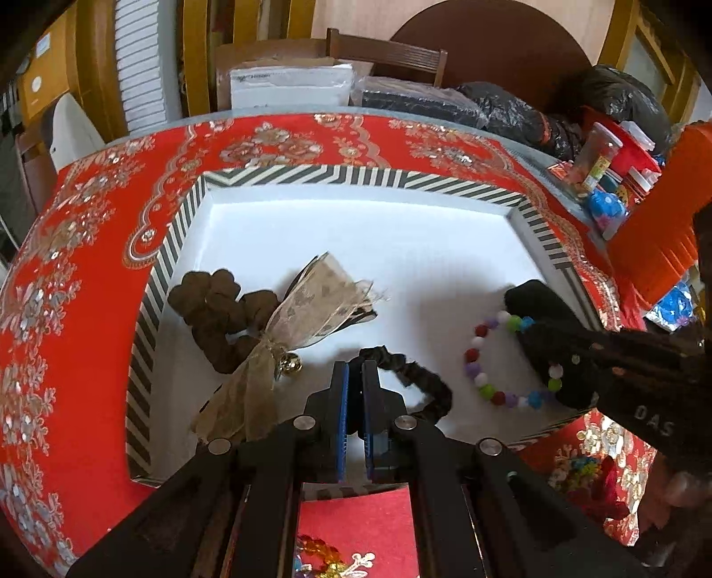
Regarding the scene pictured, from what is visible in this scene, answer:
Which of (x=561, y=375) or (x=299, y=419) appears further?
(x=561, y=375)

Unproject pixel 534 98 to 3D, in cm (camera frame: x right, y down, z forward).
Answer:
(79.9, -90.1, 78.1)

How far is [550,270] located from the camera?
0.224 m

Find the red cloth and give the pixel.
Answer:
[89, 356]

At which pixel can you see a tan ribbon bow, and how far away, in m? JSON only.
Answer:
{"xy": [307, 307], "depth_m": 0.140}

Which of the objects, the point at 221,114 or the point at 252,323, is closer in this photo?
the point at 252,323

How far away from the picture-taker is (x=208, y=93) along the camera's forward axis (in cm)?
62.5

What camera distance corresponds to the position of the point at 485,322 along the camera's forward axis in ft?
0.616

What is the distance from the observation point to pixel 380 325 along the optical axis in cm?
17.4

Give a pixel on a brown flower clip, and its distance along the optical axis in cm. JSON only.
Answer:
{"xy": [214, 303], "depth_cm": 14.0}

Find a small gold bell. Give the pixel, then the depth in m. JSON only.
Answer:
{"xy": [289, 363], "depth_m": 0.139}

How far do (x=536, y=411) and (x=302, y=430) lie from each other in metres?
0.168

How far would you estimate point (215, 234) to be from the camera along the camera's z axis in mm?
197

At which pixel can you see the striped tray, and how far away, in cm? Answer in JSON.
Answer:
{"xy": [178, 249], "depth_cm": 15.7}

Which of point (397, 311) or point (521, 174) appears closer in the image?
point (397, 311)

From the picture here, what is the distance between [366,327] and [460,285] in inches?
3.43

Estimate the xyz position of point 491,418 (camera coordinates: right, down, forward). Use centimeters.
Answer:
(8.6, 7.7, 14.8)

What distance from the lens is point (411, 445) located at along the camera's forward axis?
0.231ft

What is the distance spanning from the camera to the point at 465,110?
49.1 centimetres

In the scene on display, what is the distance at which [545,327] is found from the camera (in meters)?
0.128

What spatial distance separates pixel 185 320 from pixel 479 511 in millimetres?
162

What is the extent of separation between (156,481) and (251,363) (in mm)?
86
